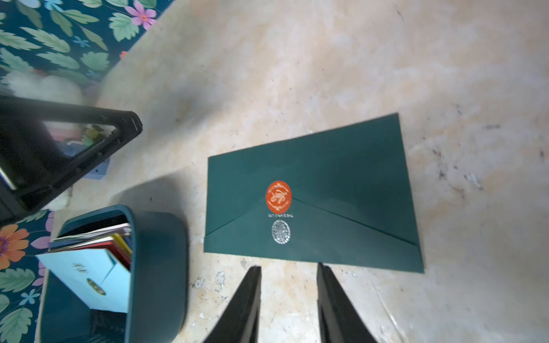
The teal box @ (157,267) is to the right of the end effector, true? No
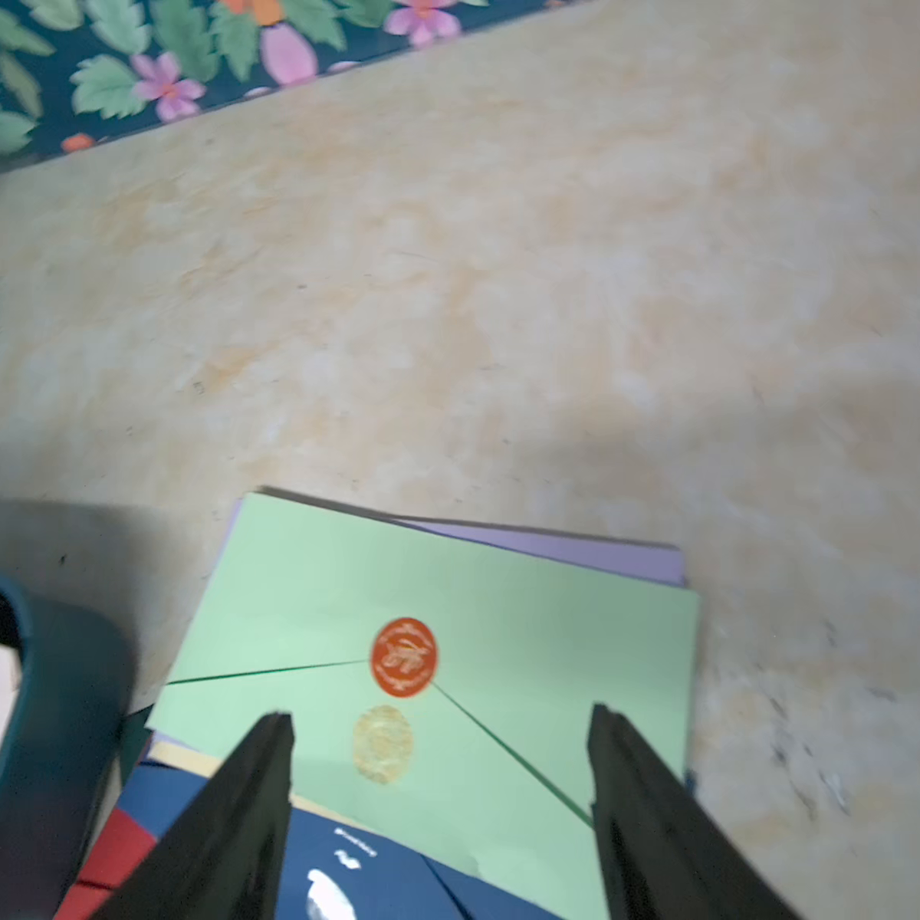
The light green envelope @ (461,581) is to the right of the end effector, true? Yes
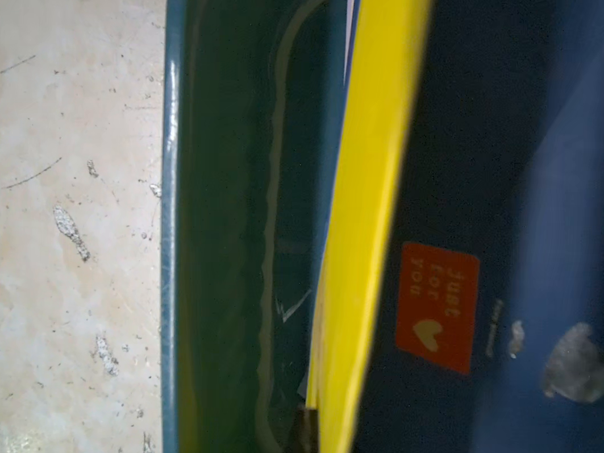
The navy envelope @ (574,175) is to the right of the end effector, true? Yes
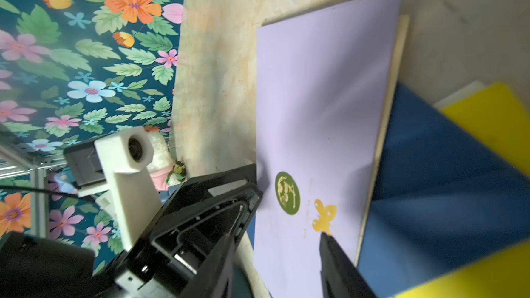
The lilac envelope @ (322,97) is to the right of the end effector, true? Yes
